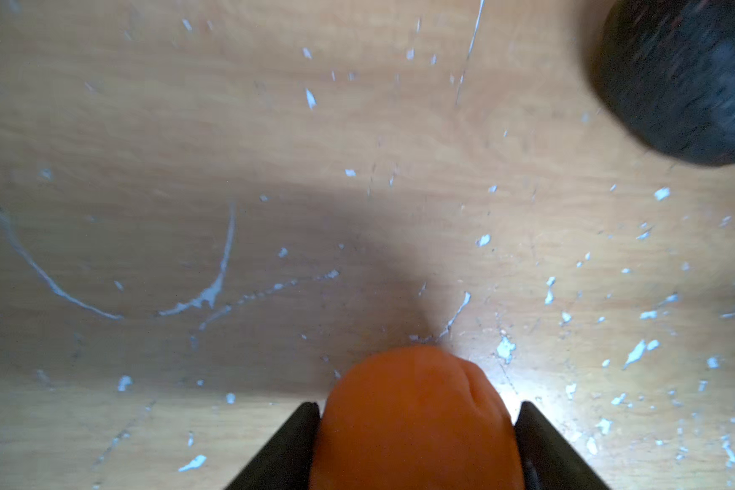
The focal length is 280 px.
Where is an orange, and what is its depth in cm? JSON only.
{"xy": [416, 440], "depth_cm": 7.0}
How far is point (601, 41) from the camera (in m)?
0.148
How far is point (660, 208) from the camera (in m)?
0.151
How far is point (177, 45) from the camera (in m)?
0.127
